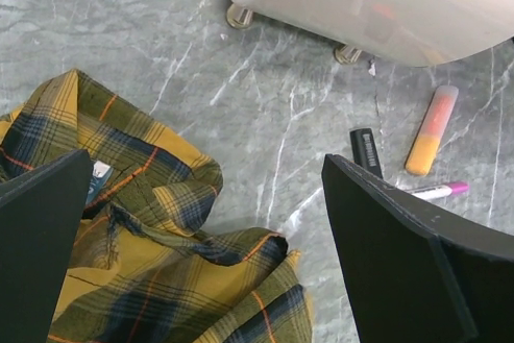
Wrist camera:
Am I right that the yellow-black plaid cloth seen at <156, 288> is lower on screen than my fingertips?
yes

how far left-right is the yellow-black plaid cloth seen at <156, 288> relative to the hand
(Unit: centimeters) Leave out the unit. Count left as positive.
+4

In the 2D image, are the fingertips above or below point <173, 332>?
above

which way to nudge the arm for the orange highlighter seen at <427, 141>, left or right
right

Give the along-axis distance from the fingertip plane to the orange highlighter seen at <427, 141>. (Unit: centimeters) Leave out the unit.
18

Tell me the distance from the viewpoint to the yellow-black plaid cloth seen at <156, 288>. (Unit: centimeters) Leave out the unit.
30

